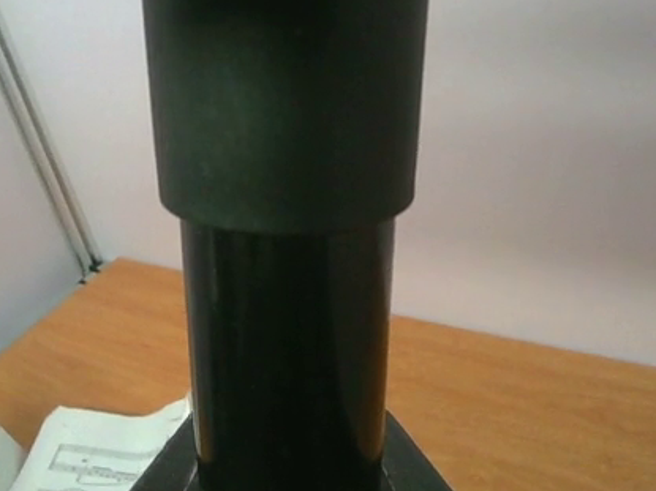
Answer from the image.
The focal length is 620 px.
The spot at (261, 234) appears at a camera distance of 6cm.
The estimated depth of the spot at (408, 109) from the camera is 6cm.
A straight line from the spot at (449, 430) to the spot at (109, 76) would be 54cm long.
